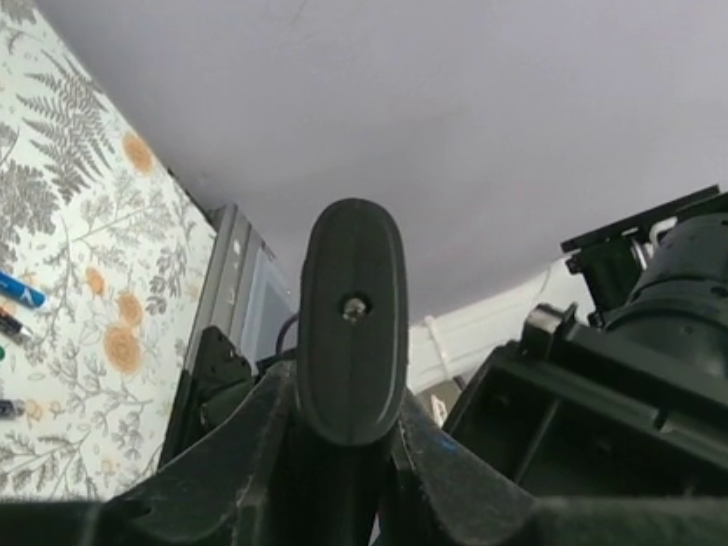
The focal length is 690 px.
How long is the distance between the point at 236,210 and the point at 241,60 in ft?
0.586

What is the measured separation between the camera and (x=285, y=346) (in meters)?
0.780

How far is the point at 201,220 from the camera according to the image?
2.341 ft

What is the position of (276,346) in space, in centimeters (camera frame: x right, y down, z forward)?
(-9.7, 8.2, 75.9)

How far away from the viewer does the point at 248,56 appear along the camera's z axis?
664 millimetres

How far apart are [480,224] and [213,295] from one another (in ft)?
1.067

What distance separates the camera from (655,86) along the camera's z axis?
2.313ft

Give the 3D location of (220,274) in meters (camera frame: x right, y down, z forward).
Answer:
(-0.148, 0.002, 0.703)

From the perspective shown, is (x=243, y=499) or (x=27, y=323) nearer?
(x=243, y=499)

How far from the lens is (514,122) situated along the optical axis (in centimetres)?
72.4

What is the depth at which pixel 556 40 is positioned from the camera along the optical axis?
2.194ft

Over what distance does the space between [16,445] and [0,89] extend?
26.9 centimetres

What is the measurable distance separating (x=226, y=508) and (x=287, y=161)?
690 mm

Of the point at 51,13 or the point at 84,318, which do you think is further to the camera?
the point at 51,13

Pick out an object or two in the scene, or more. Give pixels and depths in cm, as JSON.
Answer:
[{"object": "remote control", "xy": [355, 320], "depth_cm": 8.7}]

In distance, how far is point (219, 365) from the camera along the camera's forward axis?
617 mm

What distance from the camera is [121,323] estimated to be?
20.74 inches

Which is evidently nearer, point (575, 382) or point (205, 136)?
point (575, 382)
